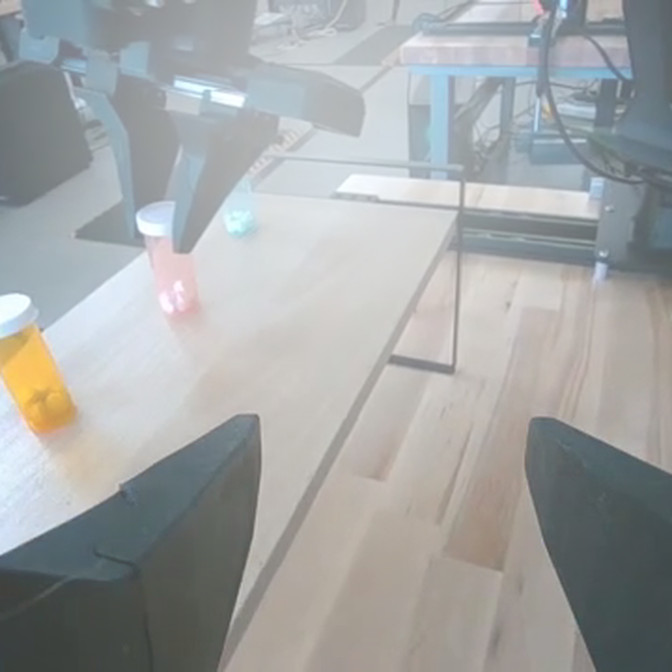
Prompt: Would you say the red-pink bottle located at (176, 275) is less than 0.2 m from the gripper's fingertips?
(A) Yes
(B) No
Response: B

